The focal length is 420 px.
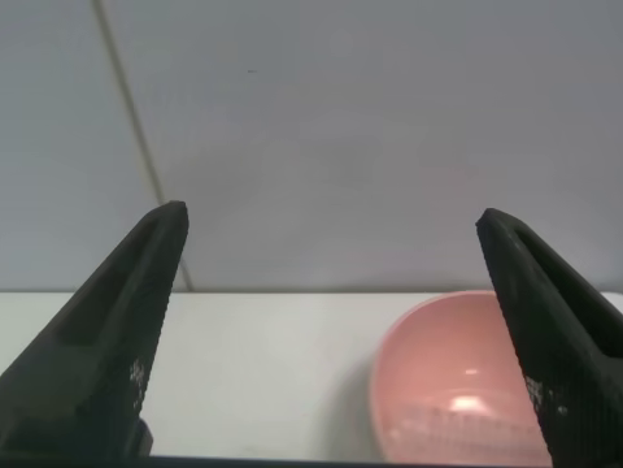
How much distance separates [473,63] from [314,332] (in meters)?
0.22

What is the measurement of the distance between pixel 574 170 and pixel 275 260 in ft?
0.73

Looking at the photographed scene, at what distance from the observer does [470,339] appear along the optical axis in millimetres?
283

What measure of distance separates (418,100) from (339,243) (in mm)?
125

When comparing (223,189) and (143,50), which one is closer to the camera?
(143,50)

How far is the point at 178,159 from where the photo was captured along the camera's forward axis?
10.90 inches

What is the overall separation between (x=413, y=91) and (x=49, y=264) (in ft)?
1.04

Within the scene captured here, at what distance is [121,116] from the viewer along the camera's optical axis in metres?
0.26

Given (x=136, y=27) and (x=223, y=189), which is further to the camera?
(x=223, y=189)

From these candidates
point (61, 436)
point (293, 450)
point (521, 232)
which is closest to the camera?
point (61, 436)

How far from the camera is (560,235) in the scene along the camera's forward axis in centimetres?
32.8

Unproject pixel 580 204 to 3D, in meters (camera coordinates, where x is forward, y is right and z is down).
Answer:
(0.307, 0.193, -0.021)

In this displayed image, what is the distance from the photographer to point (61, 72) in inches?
9.26

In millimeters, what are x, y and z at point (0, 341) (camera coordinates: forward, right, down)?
(334, -256, 88)

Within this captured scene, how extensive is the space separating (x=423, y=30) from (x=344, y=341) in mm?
223

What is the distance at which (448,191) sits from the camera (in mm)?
297

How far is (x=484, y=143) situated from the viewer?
0.887 ft

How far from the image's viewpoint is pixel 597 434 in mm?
74

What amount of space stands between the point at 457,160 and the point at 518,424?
0.17 metres

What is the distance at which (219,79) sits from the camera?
240 millimetres

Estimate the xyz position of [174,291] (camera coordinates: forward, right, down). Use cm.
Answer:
(37.5, -12.3, 5.2)

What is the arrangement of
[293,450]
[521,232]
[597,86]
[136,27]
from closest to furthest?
[521,232], [136,27], [597,86], [293,450]

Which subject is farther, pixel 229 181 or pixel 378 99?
pixel 229 181
